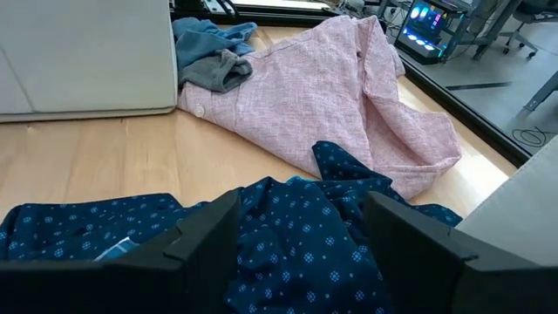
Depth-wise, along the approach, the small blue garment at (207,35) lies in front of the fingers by 13.1 inches.
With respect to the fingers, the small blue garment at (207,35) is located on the left.
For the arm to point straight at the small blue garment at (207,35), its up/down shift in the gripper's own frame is 3.0 inches up.
